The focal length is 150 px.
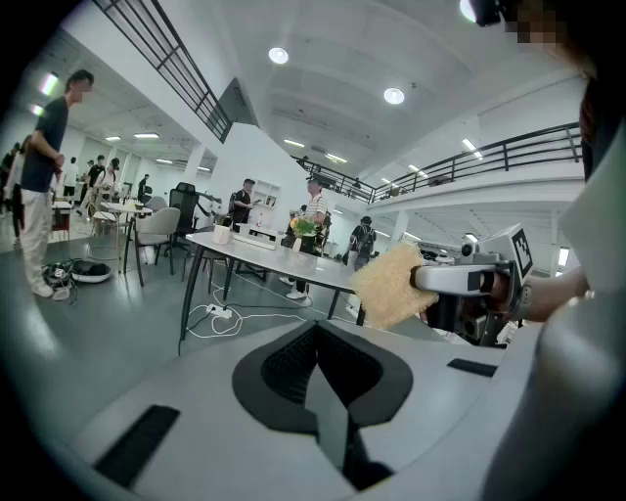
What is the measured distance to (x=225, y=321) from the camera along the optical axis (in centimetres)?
107.8

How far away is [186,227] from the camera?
6.639ft

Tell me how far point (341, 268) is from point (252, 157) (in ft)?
14.297

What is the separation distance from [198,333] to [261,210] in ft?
11.789

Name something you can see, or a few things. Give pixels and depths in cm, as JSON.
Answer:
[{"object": "sponge", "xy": [391, 285], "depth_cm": 13.8}, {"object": "cup", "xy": [222, 235], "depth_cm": 70.0}]

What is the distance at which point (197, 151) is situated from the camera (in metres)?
2.766

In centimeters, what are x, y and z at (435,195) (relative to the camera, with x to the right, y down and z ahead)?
(277.7, -122.4, 270.1)

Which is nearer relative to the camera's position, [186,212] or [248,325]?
[248,325]

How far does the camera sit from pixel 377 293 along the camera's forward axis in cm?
14.1

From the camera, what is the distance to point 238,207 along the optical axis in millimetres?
2881

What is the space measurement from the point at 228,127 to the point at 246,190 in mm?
2930

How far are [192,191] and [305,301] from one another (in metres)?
2.619

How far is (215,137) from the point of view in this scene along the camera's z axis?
122.63 inches

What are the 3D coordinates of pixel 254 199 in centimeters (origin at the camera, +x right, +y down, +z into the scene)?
(-166.2, -139.8, 387.7)

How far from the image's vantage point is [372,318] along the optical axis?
0.139 m

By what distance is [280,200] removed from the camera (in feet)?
13.063

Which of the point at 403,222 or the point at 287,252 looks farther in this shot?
the point at 403,222

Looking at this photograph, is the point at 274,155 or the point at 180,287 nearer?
the point at 180,287
